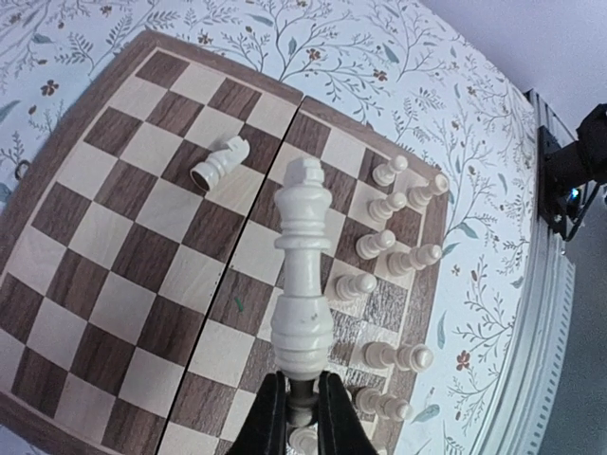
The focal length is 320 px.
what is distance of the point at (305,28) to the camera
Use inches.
11.7

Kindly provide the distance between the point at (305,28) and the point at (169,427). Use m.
0.358

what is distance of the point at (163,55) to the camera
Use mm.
203

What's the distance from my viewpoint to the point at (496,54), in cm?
47.7

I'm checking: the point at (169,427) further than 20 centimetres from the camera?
no

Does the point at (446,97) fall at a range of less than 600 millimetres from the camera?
yes

